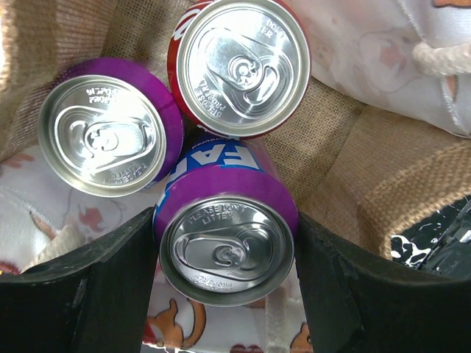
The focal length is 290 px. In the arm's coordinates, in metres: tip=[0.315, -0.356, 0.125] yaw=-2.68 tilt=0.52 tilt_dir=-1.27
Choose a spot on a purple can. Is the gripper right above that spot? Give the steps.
Purple can: at (224, 246)
Spot straight below the gripper: (226, 215)
Offset right in the image ≈ -0.004 m
Offset up in the image ≈ 0.006 m (measured in the arm's xy plane; from this camera angle, the point appears below the landing spot)
Image right, in the arm's axes = (cos(yaw), sin(yaw)) = (cos(-2.68), sin(-2.68)) = (-0.895, -0.445)
Image up, in the arm's axes = (-sin(yaw), cos(yaw)) = (0.445, -0.895)
Move = offset right · image right + offset up · image up = -0.004 · (-0.895, -0.445) + 0.006 · (0.445, -0.895) = (0.006, -0.004) m
New position = tip + move = (0.315, -0.356) + (0.006, -0.004) = (0.321, -0.360) m
Distance to move = √(0.006² + (-0.004)²) = 0.007 m
Lined up (within 0.02 m)? 0.007 < 0.02, so yes
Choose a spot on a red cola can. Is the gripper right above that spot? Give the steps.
Red cola can: at (243, 66)
Spot straight below the gripper: (226, 215)
Offset right in the image ≈ 0.007 m
Offset up in the image ≈ 0.072 m
Image right, in the arm's axes = (cos(yaw), sin(yaw)) = (cos(-2.68), sin(-2.68)) = (-0.895, -0.445)
Image up, in the arm's axes = (-sin(yaw), cos(yaw)) = (0.445, -0.895)
Move = offset right · image right + offset up · image up = 0.007 · (-0.895, -0.445) + 0.072 · (0.445, -0.895) = (0.026, -0.068) m
New position = tip + move = (0.315, -0.356) + (0.026, -0.068) = (0.341, -0.424) m
Distance to move = √(0.026² + (-0.068)²) = 0.073 m
Lined up (within 0.02 m)? 0.073 ≥ 0.02, so no
